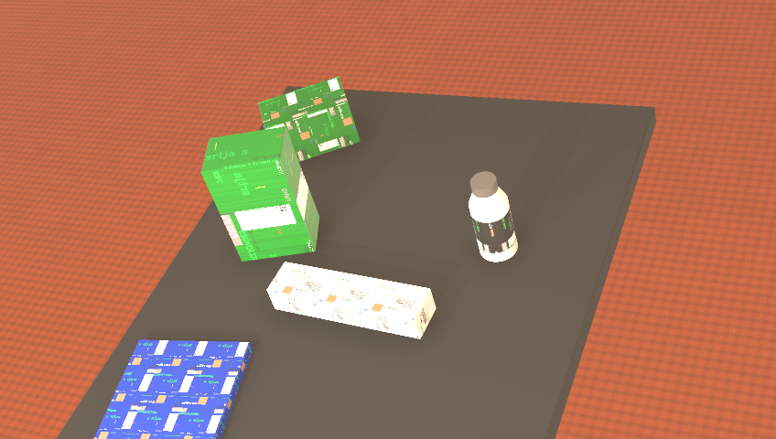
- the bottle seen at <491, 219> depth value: 1.26 m
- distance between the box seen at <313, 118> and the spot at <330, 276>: 0.28 m
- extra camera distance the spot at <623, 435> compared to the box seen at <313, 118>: 0.39 m
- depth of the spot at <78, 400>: 2.23 m
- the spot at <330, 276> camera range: 1.31 m
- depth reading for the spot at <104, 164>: 2.79 m
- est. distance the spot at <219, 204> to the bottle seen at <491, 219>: 0.33 m
